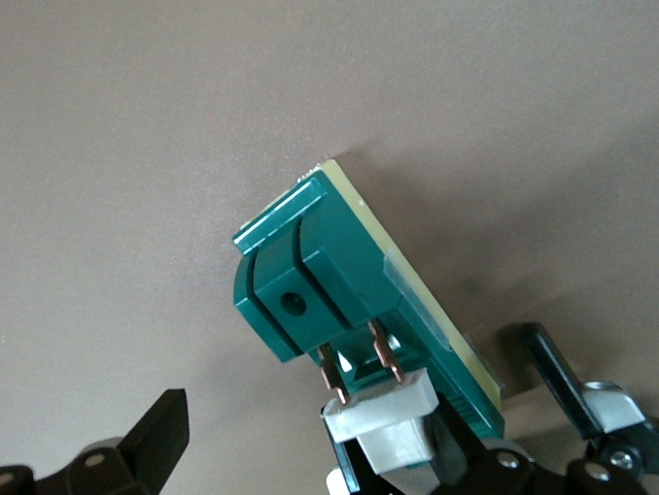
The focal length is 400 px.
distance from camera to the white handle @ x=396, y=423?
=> Somewhere near 5.2 inches.
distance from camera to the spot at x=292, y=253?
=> Somewhere near 4.7 inches.
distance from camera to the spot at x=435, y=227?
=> Somewhere near 5.9 inches.
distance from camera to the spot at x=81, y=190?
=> Somewhere near 7.5 inches.
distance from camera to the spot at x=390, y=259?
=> Somewhere near 5.5 inches.
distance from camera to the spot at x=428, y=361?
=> Somewhere near 5.2 inches.
